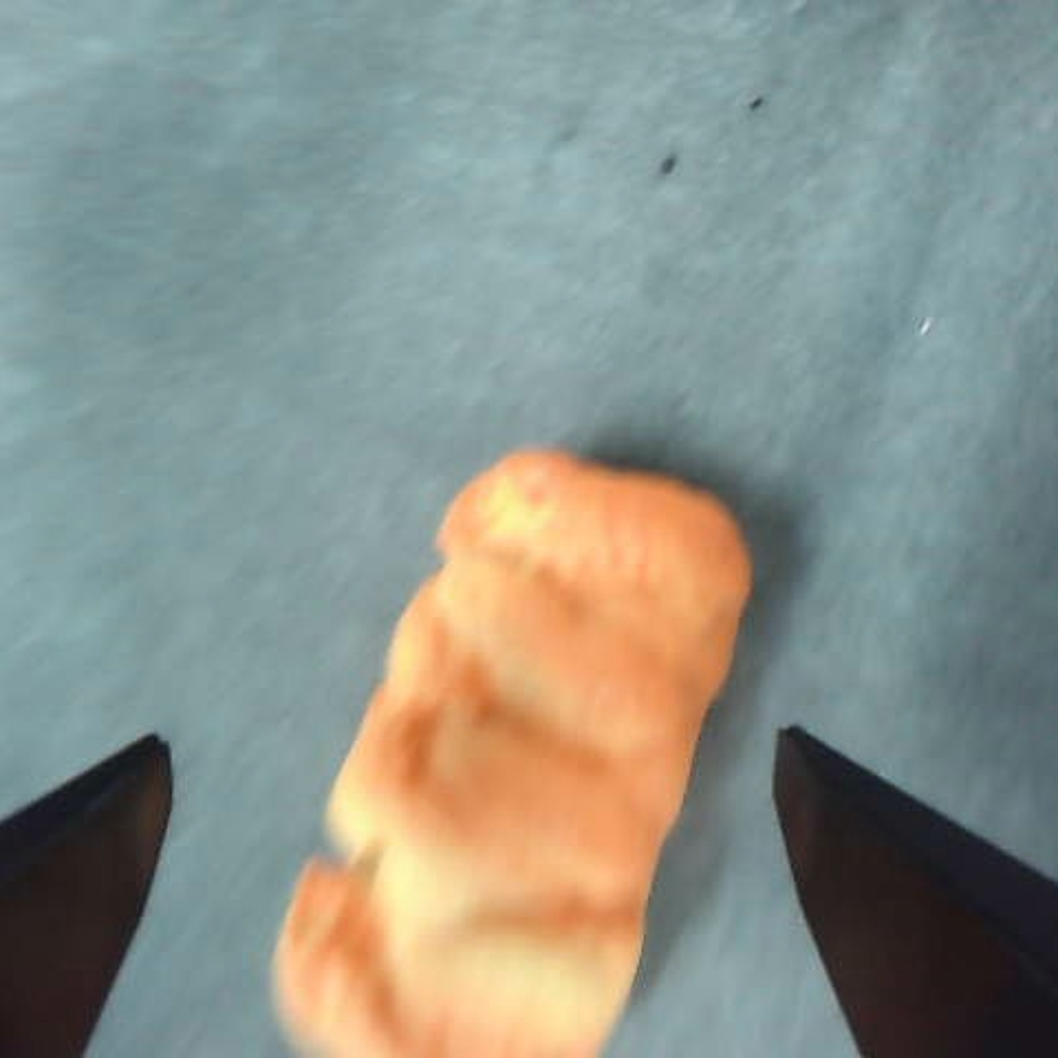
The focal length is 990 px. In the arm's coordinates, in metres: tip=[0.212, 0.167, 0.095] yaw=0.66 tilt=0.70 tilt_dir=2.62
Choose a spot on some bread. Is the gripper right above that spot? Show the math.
Bread: pixel (519, 739)
Going straight down, the gripper lands at: (546, 773)
Offset right in the image ≈ -0.005 m
Offset up in the image ≈ 0.005 m
Image right, in the arm's axes = (cos(yaw), sin(yaw)) = (cos(0.66), sin(0.66)) = (0.790, 0.613)
Image up, in the arm's axes = (-sin(yaw), cos(yaw)) = (-0.613, 0.790)
Move = offset right × image right + offset up × image up = -0.005 × (0.790, 0.613) + 0.005 × (-0.613, 0.790) = (-0.007, 0.001) m
Target = tip + move = (0.212, 0.167) + (-0.007, 0.001) = (0.205, 0.168) m
Length of the move = √((-0.007)² + 0.001²) = 0.007 m
Lined up (within 0.02 m)? 0.007 < 0.02, so yes
